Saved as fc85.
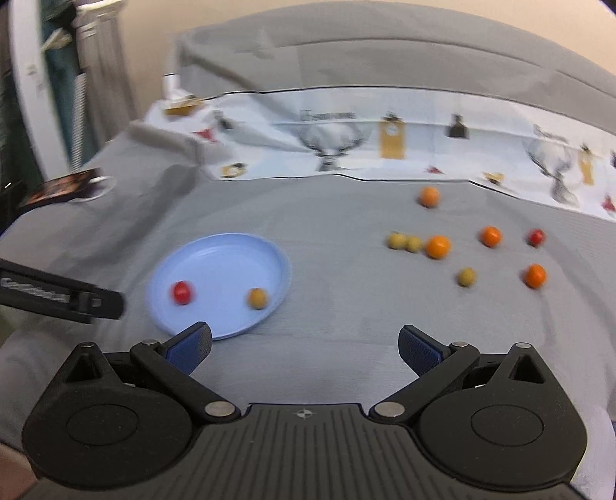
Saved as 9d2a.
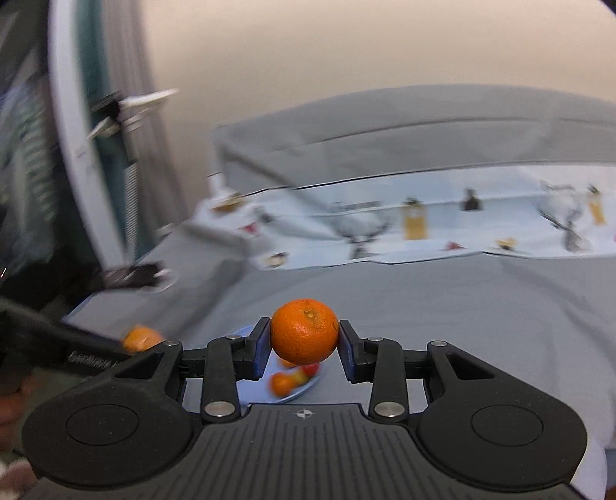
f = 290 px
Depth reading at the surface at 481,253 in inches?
Around 23.6in.
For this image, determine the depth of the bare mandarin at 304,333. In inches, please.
It's roughly 4.6in from the lens.
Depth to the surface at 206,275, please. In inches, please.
The depth is 23.4in.
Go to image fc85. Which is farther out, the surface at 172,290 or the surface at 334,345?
Looks like the surface at 172,290.
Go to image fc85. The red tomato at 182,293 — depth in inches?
Approximately 14.0in.
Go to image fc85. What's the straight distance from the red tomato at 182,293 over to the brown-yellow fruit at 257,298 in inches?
It's about 4.1in.
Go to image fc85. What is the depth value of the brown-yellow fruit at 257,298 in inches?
Depth: 13.7in.
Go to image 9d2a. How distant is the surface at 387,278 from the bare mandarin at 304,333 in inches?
They're about 21.7in apart.
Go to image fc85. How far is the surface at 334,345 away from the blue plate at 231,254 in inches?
That's roughly 8.5in.
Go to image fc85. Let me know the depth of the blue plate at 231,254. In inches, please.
17.0in or so.
